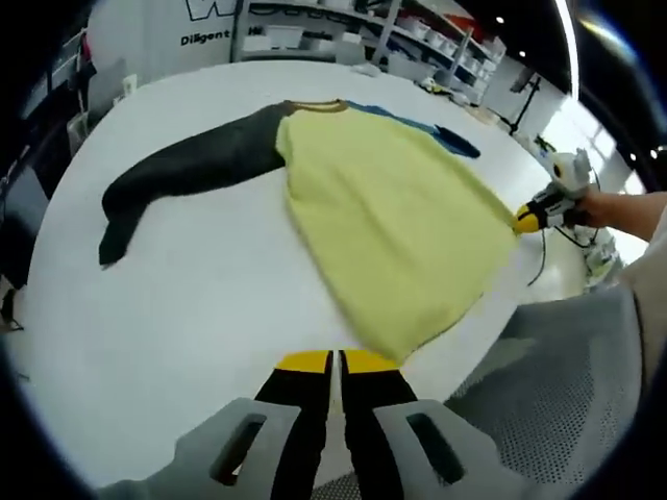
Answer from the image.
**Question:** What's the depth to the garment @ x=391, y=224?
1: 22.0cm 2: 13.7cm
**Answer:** 1: 22.0cm

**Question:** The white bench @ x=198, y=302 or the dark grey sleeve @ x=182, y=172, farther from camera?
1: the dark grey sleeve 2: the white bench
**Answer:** 1: the dark grey sleeve

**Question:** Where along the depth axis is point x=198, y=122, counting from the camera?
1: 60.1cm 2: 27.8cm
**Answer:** 2: 27.8cm

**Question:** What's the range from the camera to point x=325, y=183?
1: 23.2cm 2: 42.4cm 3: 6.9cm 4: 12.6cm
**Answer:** 1: 23.2cm

